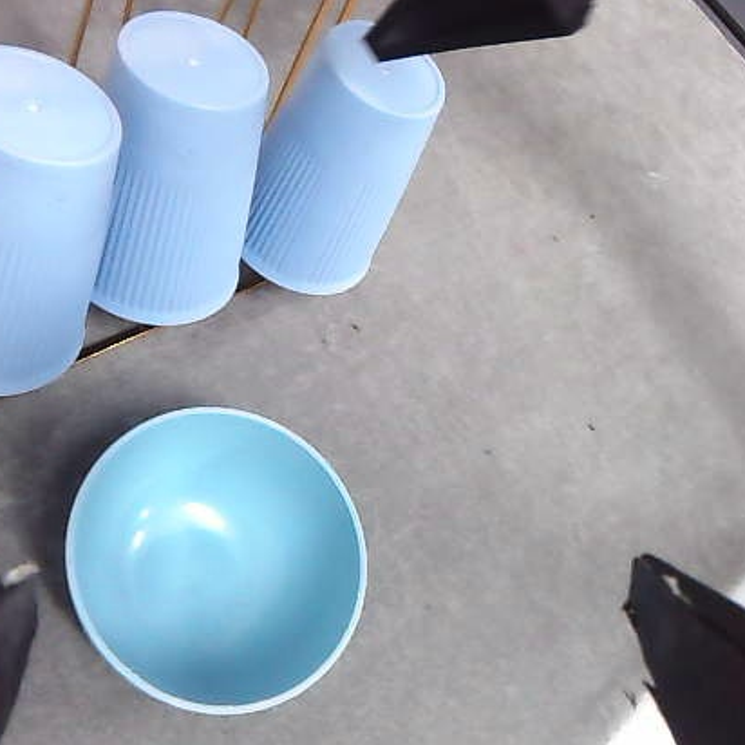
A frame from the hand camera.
> How wide do my fingers need to spread to hold the bowl at pixel (216, 545) (millimetres)? Answer in JSON.
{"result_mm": 119}
